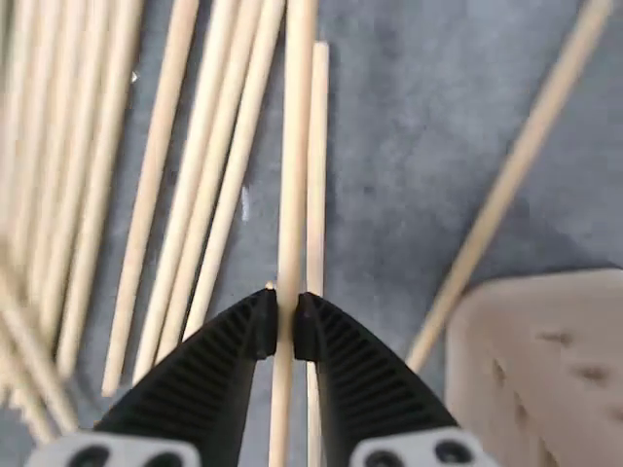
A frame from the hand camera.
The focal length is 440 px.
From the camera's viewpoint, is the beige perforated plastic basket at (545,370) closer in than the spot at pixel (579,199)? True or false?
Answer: True
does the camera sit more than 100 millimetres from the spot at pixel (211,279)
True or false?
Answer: True
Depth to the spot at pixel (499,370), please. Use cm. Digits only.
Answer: 13.0
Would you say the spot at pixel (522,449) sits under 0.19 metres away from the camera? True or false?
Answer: True
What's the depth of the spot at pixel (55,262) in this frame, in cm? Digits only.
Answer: 14.9
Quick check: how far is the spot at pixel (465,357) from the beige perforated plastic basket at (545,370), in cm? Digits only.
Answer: 3.7
